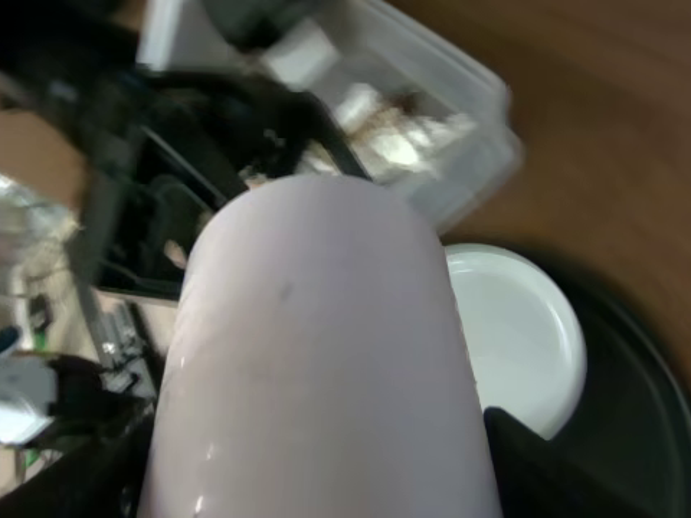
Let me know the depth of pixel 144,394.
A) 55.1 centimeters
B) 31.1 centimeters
A
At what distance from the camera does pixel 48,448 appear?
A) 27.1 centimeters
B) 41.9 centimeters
B
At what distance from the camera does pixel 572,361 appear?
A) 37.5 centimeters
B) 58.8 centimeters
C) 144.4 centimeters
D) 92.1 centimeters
A
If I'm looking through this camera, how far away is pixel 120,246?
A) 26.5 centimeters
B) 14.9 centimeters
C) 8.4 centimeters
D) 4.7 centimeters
B
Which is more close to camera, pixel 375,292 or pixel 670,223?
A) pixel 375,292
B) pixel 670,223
A
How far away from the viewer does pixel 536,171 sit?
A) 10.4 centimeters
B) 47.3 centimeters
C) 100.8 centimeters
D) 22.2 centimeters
B
